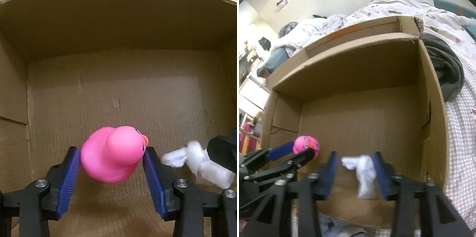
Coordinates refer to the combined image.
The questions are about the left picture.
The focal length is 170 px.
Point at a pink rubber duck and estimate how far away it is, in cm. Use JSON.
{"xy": [113, 158], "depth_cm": 10.7}
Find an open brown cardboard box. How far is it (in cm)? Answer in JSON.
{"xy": [140, 34], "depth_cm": 16.8}
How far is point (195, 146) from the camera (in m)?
0.162
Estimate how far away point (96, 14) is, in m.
0.131
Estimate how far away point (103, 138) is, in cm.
11.9
